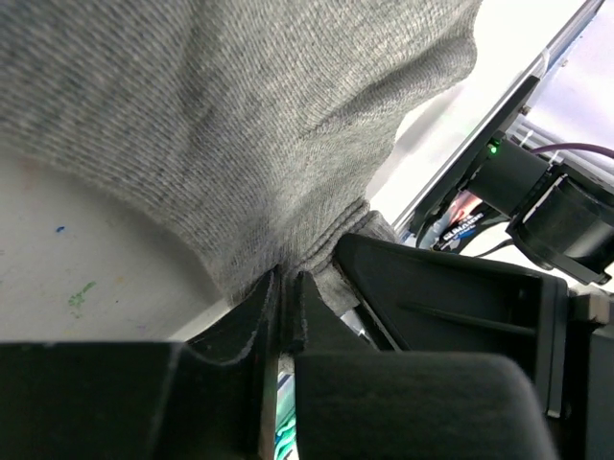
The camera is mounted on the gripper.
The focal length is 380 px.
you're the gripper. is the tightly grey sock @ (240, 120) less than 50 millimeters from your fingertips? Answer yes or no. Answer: No.
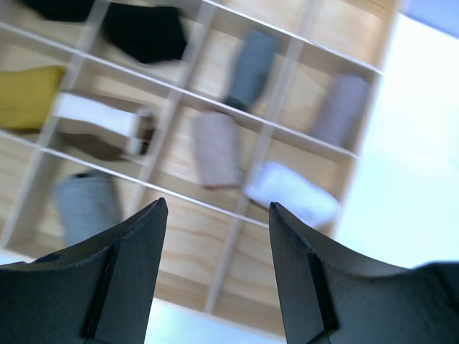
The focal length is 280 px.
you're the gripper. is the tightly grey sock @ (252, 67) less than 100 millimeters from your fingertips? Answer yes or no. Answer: No.
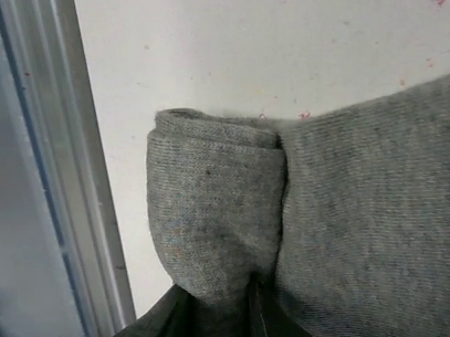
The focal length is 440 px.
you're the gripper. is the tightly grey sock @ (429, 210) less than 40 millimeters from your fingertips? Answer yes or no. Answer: No.
